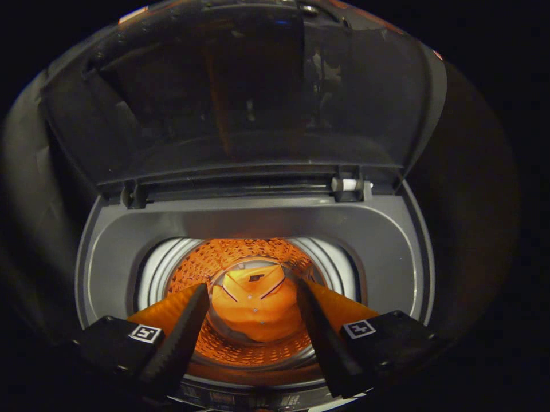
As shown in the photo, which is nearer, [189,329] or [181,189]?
[189,329]

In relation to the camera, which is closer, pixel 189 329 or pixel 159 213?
pixel 189 329

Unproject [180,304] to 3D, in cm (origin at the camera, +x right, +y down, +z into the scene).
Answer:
(-5.9, 7.4, 9.5)

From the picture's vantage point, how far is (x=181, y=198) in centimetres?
10.7

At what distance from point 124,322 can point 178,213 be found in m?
0.082

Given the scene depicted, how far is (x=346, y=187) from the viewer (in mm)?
97

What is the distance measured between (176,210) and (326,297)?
0.115m

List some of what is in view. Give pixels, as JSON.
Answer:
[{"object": "orange collared shirt", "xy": [255, 306]}, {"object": "washing machine", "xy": [246, 220]}]

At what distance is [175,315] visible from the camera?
0.080 m

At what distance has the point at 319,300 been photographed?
10.4 centimetres

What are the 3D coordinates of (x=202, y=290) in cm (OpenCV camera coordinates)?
(-5.3, 7.4, 12.1)

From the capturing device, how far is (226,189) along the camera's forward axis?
0.109 meters

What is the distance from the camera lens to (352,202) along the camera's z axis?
0.329 feet

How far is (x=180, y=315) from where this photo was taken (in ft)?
0.267

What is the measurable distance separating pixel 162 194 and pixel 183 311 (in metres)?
0.088

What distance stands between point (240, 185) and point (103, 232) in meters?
0.105

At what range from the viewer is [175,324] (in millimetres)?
69
